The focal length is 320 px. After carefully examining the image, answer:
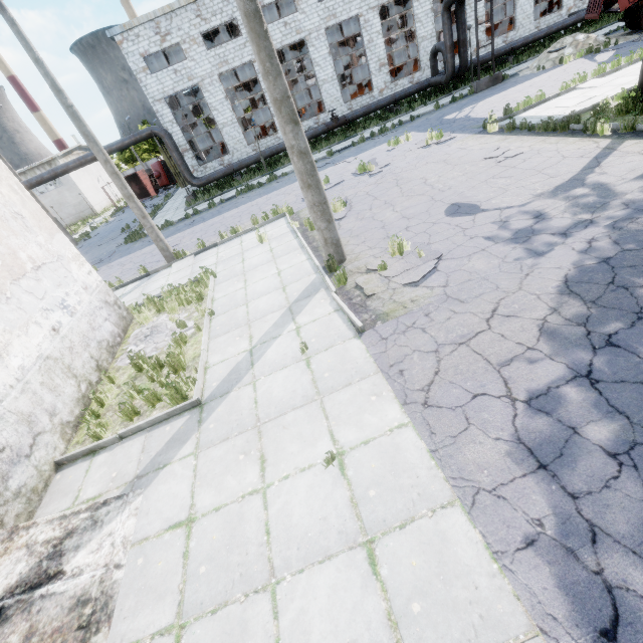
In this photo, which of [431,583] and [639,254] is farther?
[639,254]

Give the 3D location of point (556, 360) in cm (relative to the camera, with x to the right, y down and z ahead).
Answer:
(291, 48, 399)

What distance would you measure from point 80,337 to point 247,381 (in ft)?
15.2

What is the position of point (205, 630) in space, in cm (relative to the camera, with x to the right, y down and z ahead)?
(-109, 291, 303)

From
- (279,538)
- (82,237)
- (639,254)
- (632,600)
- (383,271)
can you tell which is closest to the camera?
(632,600)

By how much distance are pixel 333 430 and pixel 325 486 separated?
735 millimetres

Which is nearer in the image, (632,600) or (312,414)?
(632,600)

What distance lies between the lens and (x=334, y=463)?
12.8 ft

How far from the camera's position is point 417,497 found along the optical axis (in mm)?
3303

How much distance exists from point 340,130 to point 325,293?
25384mm

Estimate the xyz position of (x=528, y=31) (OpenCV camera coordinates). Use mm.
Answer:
(18230, -25469, 28250)

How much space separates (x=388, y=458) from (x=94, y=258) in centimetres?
2308

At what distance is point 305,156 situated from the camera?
6.68m

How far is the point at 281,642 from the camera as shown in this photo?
2.78 meters

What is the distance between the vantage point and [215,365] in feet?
21.1

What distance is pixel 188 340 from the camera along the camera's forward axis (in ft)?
24.6

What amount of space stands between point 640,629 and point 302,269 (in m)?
7.73

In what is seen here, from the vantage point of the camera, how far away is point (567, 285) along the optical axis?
489cm

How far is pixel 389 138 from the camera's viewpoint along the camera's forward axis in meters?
18.6

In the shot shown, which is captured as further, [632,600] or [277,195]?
[277,195]

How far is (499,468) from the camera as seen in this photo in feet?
10.7

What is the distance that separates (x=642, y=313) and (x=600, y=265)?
121cm

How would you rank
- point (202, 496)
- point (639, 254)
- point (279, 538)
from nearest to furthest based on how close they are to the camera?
point (279, 538) < point (202, 496) < point (639, 254)
